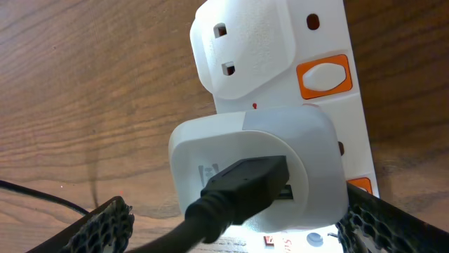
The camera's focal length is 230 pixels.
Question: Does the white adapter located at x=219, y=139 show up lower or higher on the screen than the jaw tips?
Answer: higher

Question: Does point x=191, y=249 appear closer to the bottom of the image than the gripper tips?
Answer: yes

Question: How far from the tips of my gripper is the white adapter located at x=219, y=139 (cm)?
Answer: 3.3

